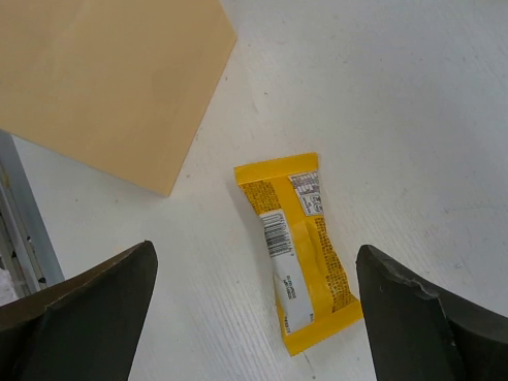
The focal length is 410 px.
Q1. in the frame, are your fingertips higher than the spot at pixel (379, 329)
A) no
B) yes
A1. B) yes

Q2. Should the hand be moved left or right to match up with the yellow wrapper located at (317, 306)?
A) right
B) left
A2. A) right

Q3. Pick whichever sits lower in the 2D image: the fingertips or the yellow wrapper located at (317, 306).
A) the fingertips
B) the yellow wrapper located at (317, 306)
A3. B) the yellow wrapper located at (317, 306)

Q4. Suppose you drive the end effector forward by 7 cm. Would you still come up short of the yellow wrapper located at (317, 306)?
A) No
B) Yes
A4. A) No

